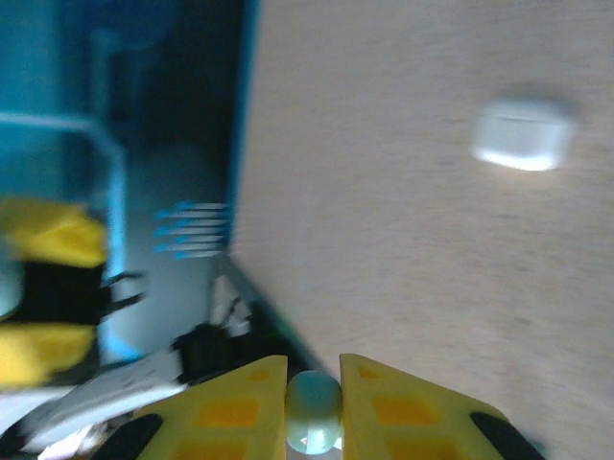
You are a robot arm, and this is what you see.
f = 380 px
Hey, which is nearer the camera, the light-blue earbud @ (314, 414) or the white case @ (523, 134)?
the light-blue earbud
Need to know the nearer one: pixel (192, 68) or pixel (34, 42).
pixel (34, 42)
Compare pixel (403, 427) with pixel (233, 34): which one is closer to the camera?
pixel (403, 427)
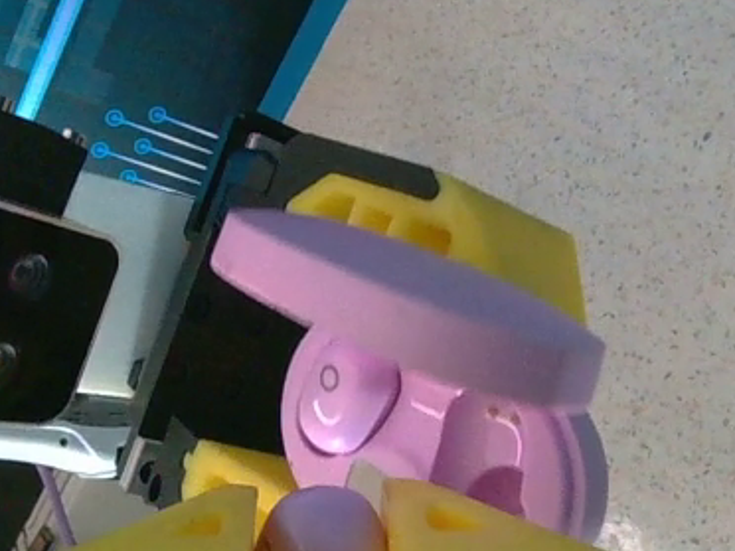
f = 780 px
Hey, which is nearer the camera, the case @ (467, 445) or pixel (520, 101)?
the case @ (467, 445)
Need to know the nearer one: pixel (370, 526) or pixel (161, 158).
pixel (370, 526)
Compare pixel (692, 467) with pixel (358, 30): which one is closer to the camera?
pixel (692, 467)
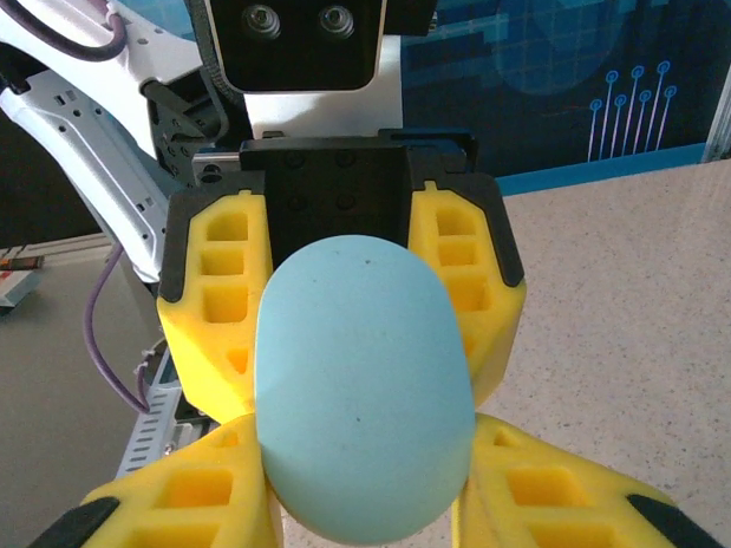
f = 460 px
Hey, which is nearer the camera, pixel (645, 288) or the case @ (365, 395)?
the case @ (365, 395)
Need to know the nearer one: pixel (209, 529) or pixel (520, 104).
pixel (209, 529)
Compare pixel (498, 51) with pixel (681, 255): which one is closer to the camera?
pixel (681, 255)
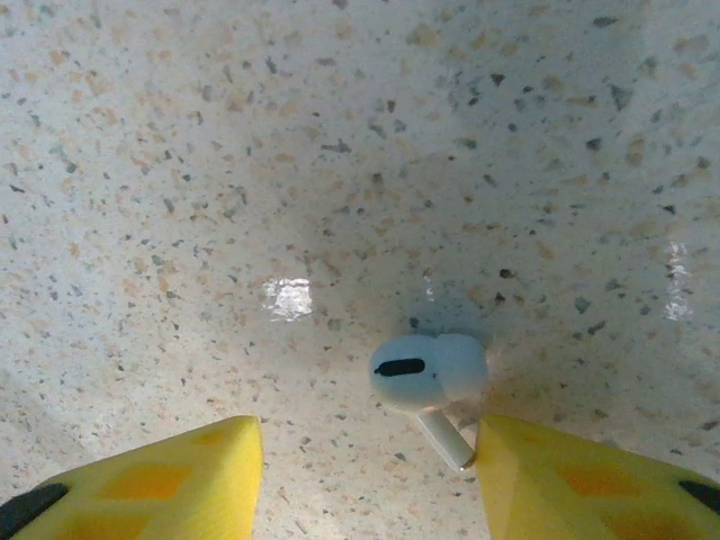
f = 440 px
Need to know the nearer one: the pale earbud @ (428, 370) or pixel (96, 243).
the pale earbud @ (428, 370)
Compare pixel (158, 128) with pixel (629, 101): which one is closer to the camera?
pixel (629, 101)
